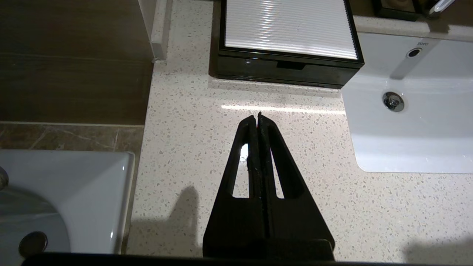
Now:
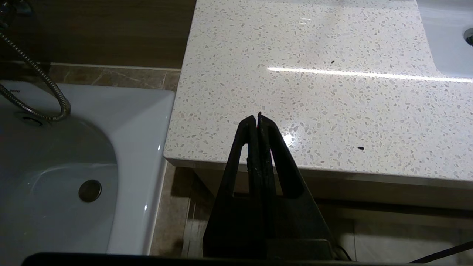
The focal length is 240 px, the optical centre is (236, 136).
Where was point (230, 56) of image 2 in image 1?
[185, 162]
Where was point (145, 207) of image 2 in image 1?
out of view
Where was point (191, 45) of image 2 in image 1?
[145, 150]
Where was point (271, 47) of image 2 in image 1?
[223, 150]
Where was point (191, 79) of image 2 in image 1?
[148, 191]
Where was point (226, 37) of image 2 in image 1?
[181, 141]
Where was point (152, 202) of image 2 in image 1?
out of view
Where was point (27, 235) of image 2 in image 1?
out of view
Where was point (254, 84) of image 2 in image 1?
[209, 192]
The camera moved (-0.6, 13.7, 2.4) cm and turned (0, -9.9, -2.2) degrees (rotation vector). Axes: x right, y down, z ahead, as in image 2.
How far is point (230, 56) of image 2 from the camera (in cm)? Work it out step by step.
Match in image 1: (185, 162)
Lens distortion: small
Without the rotation = (185, 162) rotated by (0, 9.9, 2.2) degrees = (226, 160)
Disparity in y = 160 - 56 = 104 px
Pixels from centre = 160 - 136 = 24 px
Depth = (focal length · move down - pixels from centre · move ahead) / disparity = (240 · 13.7 - 24 · 2.4) / 104 = (3288 - 57.6) / 104 = 3230.4 / 104 = 31.1 cm
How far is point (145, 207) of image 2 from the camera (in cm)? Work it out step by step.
Match in image 1: out of view, so can't triangulate
Depth ≈ 46.5 cm
